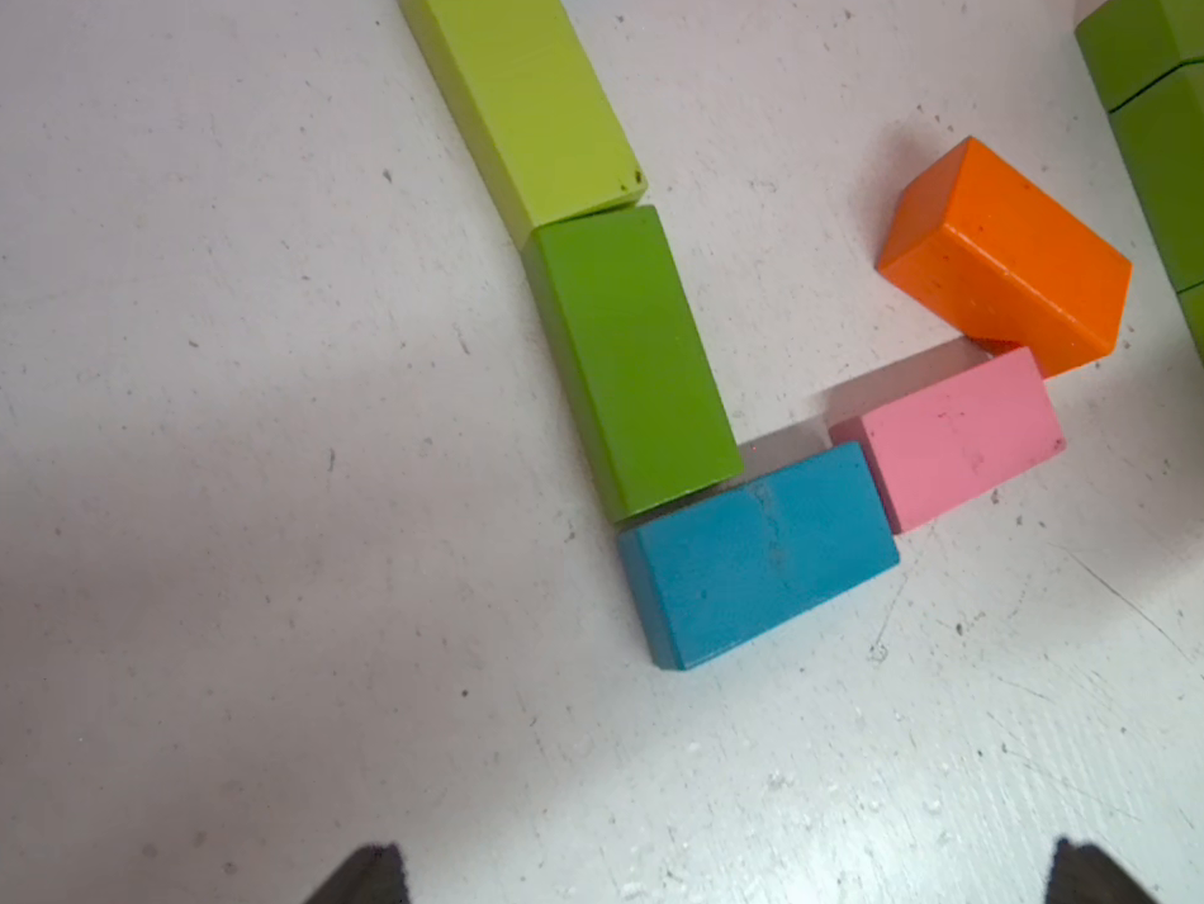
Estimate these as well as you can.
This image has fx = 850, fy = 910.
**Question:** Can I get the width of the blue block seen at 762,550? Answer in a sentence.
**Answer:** The blue block seen at 762,550 is approximately 3 centimetres in width.

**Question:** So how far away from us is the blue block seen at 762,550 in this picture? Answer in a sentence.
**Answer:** Relative to the camera, the blue block seen at 762,550 sits at a depth of 18 centimetres.

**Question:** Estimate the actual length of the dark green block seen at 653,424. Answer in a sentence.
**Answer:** The overall length of the dark green block seen at 653,424 works out to 6 centimetres.

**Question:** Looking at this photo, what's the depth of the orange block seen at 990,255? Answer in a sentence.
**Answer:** The distance from the camera to the orange block seen at 990,255 is 21 centimetres.

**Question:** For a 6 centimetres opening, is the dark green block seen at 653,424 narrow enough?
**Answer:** yes

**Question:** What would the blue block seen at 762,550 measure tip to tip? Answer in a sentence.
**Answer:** The span of the blue block seen at 762,550 along its longest direction is 6 centimetres.

